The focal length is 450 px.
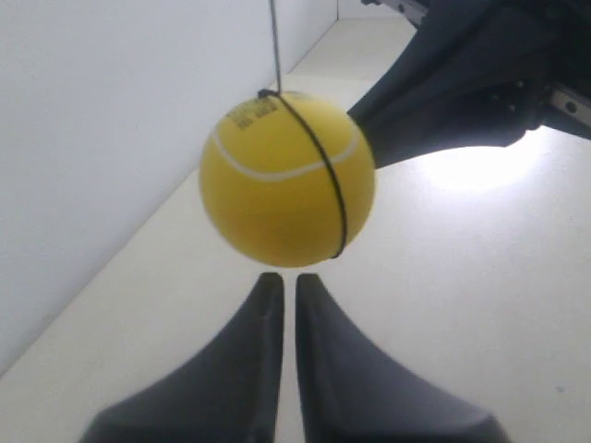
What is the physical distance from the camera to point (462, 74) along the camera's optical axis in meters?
0.14

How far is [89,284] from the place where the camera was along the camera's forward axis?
0.40 m

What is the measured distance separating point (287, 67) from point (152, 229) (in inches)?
17.21

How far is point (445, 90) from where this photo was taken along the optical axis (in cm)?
14.0

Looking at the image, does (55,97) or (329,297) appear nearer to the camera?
(329,297)

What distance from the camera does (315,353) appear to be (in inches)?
3.00

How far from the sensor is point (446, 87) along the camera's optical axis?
14.0cm

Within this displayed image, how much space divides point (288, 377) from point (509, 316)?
0.544 feet

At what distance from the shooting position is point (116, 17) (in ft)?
1.27

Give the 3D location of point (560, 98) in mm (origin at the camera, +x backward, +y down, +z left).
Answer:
(-148, -33, -86)

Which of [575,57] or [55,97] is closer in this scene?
[575,57]

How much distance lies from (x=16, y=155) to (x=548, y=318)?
390 millimetres

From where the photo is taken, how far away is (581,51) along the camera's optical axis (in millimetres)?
134

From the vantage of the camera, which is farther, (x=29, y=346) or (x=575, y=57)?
(x=29, y=346)

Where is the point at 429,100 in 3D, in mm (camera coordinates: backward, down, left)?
(-142, -31, -42)

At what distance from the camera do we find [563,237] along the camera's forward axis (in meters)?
0.39

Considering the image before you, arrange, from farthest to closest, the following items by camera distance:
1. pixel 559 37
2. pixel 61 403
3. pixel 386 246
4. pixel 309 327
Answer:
pixel 386 246 → pixel 61 403 → pixel 559 37 → pixel 309 327

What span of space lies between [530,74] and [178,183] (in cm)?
43.5

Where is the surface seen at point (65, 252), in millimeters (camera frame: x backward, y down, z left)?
(-375, 42, 187)

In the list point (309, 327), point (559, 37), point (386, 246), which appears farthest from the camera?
point (386, 246)

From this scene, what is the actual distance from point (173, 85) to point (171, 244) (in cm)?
16.8

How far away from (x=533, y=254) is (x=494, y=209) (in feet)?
0.21

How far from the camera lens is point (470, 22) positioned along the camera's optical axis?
0.14 meters
